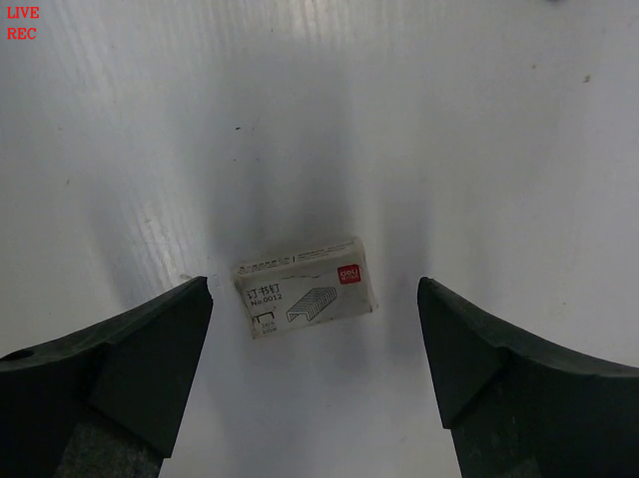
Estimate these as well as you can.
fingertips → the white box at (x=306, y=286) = 0.8 cm.
